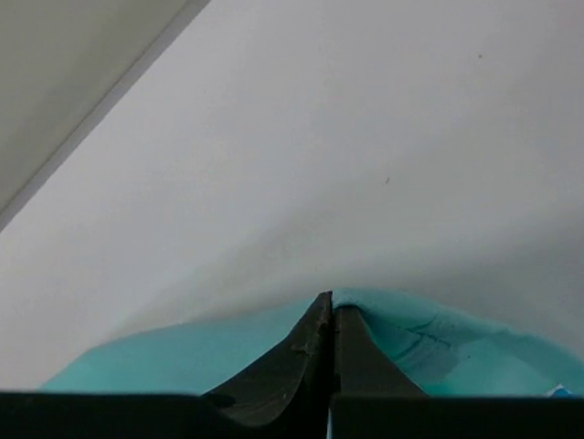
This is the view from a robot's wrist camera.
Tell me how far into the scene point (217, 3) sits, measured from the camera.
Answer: around 45.2 cm
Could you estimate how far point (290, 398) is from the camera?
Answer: around 7.8 cm
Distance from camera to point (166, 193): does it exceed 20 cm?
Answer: yes
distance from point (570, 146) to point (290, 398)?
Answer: around 25.3 cm
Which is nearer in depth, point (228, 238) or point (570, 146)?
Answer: point (570, 146)
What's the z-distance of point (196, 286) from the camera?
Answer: around 40.0 cm
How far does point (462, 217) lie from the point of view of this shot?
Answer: around 29.6 cm
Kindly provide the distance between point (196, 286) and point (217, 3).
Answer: around 23.6 cm
